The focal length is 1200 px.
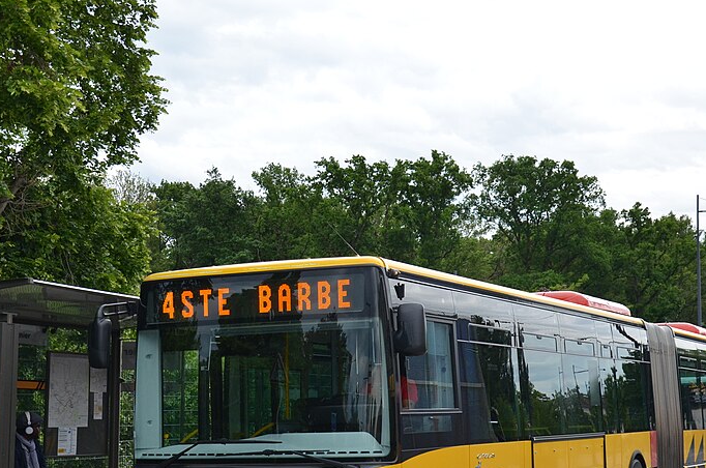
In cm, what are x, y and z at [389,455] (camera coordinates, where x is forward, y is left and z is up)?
(984, -30, -182)

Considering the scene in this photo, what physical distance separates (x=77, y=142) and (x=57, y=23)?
8.84ft

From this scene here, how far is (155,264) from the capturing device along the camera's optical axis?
217 ft

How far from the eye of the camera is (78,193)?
15417mm

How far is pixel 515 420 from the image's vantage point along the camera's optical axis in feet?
41.4

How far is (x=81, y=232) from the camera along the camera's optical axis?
15.8 metres

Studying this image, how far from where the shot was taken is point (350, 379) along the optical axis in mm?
9977

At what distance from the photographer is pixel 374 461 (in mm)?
9807

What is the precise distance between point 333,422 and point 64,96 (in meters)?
4.76

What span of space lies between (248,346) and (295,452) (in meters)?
1.07

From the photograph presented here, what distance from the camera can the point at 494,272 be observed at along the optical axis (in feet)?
230

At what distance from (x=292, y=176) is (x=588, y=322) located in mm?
58196

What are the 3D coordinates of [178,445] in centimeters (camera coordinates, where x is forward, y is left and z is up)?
(1047, 154, -186)

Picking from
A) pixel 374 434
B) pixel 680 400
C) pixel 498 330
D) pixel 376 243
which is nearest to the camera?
pixel 374 434

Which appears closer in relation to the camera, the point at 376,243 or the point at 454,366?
the point at 454,366

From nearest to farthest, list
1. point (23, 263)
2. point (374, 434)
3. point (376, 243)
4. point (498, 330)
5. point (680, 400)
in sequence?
1. point (374, 434)
2. point (498, 330)
3. point (23, 263)
4. point (680, 400)
5. point (376, 243)

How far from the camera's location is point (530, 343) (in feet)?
44.6

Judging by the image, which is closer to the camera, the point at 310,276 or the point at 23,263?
the point at 310,276

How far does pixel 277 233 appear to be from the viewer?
207 feet

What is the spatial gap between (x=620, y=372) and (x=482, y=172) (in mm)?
53095

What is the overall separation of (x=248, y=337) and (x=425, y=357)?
5.34 feet

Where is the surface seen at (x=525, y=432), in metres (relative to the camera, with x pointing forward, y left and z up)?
(12.88, -1.85, -2.13)
